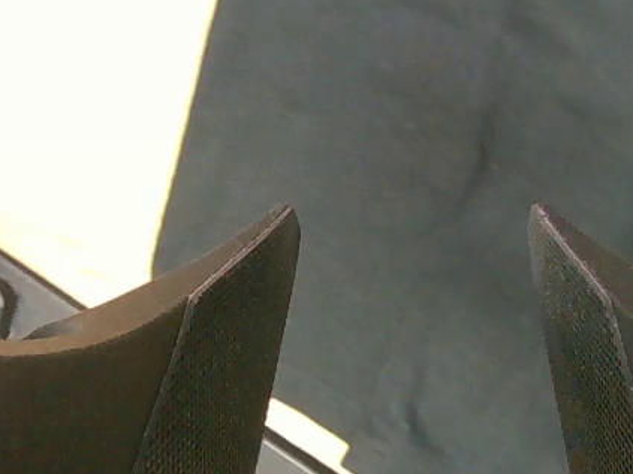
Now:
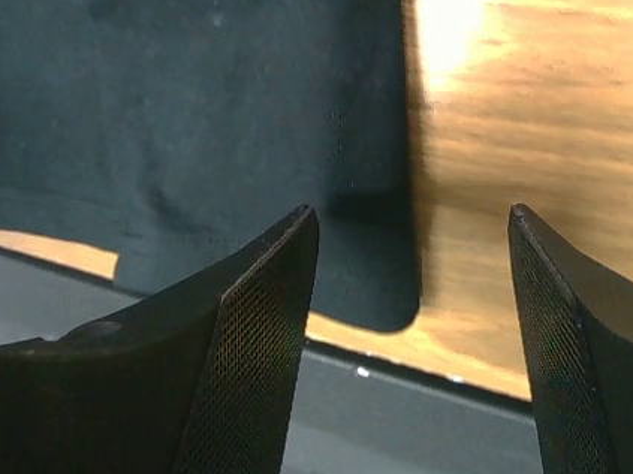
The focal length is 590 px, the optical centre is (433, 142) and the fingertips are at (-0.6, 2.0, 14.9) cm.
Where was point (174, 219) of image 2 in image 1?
[420, 437]
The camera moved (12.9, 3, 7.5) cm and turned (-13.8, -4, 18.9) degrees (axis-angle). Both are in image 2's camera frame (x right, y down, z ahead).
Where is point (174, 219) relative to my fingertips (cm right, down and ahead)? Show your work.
In image 1: (420, 437)
Lens distortion: small
Without the rotation = (420, 437) rotated by (13.8, 4, -18.9) degrees = (527, 262)
Shift in x = 527 - 174 = 353 px
Pixels from centre = 527 - 433 = 94 px
Depth = (focal length * move right - pixels from centre * move ahead) / shift = (590 * 12.9 - 94 * 7.5) / 353 = (7611 - 705) / 353 = 6906 / 353 = 19.6 cm
Right of the camera = (x - centre x) * depth / focal length = (174 - 433) * 19.6 / 590 = -8.6 cm
Down from the camera = (y - centre y) * depth / focal length = (219 - 142) * 19.6 / 590 = 2.6 cm
Offset = (right, down, depth) - fingertips = (-8.6, 2.6, 19.6) - (-0.6, 2.0, 14.9) = (-8.0, 0.6, 4.7) cm
Would the fingertips close on that exact spot? no
